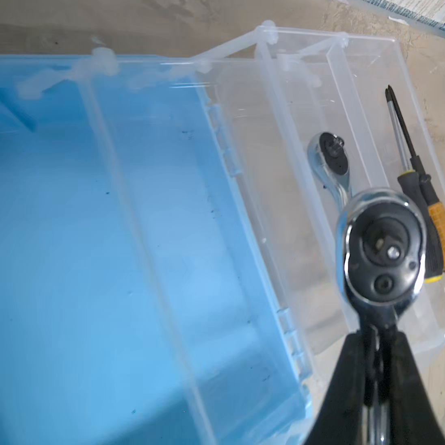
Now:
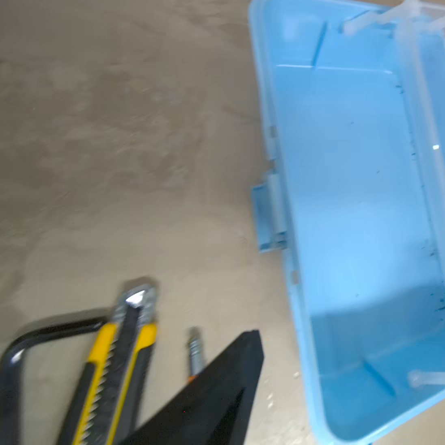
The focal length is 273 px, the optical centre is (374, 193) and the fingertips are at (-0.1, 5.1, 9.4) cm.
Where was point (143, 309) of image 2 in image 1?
out of view
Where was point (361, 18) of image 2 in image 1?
[41, 79]
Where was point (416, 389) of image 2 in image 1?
out of view
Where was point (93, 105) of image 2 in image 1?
out of view
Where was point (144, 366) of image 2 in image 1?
out of view
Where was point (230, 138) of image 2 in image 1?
out of view
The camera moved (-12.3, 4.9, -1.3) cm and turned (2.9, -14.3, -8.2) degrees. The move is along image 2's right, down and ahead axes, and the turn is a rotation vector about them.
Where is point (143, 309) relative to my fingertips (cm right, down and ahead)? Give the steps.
Match in image 1: out of view, so can't triangulate
Depth by eye: about 17.6 cm
Right of the camera: about -14.9 cm
Down from the camera: about 7.1 cm
Offset = (right, down, depth) - fingertips = (-14.9, 7.1, 17.6) - (-0.1, 5.1, 9.4) = (-14.8, 2.0, 8.2) cm
Between the fingers? no
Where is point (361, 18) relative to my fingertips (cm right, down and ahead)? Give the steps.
Match in image 1: (41, 79)
Lens distortion: small
Without the rotation = (41, 79) rotated by (-2.9, 14.3, 8.2) degrees = (190, 85)
Parallax in x = 190 - 361 = -171 px
Pixels from centre = 190 - 374 = -184 px
Depth = (focal length * move right - pixels from centre * move ahead) / parallax = (273 * (-12.3) - (-184) * (-1.3)) / (-171) = (-3357.9 - 239.2) / (-171) = -3597.1 / (-171) = 21.0 cm
Right of the camera: about -1.0 cm
Down from the camera: about -12.6 cm
Offset = (right, down, depth) - fingertips = (-1.0, -12.6, 21.0) - (-0.1, 5.1, 9.4) = (-0.9, -17.7, 11.6) cm
Between the fingers? no
